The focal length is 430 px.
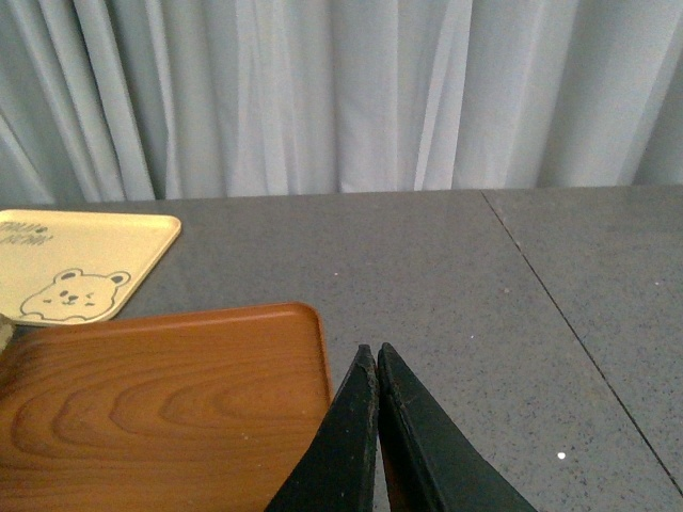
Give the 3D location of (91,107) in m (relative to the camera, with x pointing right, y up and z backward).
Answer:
(-0.351, 0.216, -0.590)

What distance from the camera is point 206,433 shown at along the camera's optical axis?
13.27 inches

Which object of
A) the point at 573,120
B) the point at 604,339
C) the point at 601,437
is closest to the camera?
the point at 601,437

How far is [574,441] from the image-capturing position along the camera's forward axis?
33.1 centimetres

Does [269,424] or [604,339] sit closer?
[269,424]

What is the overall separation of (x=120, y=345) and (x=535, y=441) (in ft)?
1.27

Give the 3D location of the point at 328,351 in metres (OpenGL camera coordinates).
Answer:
(-0.013, -0.087, -0.409)

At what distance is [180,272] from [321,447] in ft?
1.61

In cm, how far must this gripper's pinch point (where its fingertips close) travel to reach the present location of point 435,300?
38.4

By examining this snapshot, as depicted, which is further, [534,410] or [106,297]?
[106,297]

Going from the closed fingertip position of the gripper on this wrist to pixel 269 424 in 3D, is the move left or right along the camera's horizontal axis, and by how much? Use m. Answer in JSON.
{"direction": "left", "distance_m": 0.067}

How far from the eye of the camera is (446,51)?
1.798 ft

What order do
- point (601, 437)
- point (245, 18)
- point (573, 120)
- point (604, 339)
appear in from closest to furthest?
point (601, 437)
point (604, 339)
point (245, 18)
point (573, 120)

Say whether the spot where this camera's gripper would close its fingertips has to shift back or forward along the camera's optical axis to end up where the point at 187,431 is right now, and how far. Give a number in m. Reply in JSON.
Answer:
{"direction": "forward", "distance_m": 0.239}

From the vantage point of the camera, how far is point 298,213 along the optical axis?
0.64 m

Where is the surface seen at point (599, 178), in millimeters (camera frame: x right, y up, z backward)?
(422, 135, -691)

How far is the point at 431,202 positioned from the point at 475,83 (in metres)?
0.18

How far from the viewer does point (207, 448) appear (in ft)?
1.07

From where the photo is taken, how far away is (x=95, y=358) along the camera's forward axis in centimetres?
40.3

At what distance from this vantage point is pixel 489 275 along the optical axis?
0.51 m

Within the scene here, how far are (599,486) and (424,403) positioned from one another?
31.2cm

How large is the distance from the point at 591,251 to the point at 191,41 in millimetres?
596

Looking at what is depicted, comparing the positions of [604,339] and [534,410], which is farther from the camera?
[604,339]

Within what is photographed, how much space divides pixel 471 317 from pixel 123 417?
0.34 metres

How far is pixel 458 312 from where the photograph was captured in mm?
455

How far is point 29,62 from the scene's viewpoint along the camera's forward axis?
565 mm

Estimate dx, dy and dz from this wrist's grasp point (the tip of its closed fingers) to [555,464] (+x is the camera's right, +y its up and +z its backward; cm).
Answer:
(15.2, -13.0, -21.5)
